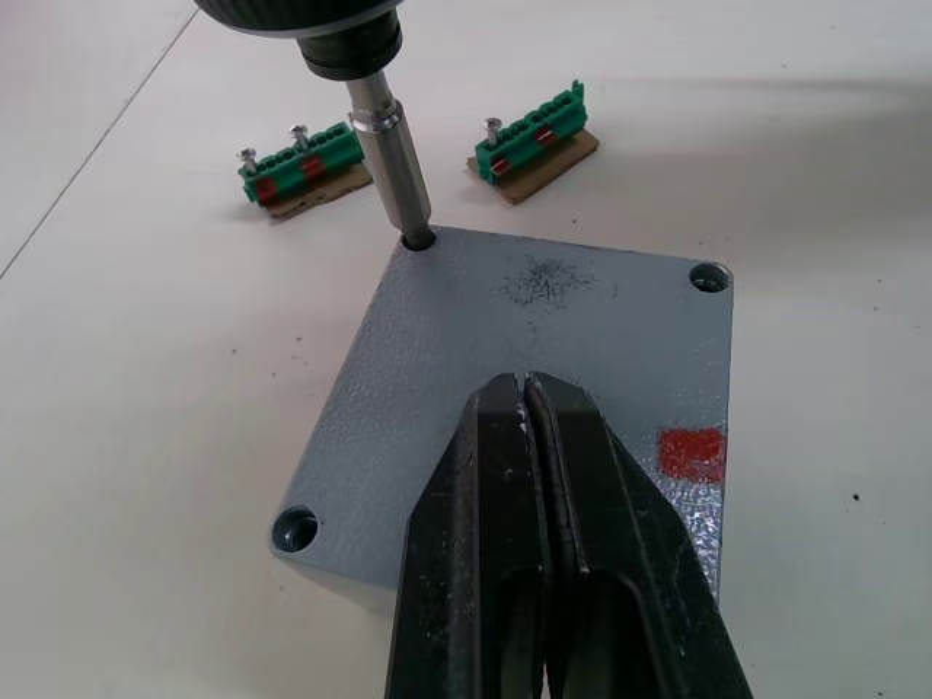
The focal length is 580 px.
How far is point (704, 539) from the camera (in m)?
0.09
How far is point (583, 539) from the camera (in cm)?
6.0
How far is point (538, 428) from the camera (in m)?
0.09
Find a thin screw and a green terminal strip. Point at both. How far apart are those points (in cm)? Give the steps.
Thin screw: pixel (492, 124), depth ≈ 19.9 cm
Green terminal strip: pixel (558, 120), depth ≈ 21.1 cm
Difference across the image ≈ 2.6 cm
Depth difference = 21.1 − 19.9 = 1.2 cm
Distance = √(difference across the image² + depth difference²) = √(2.6² + 1.2²) = 2.9 cm
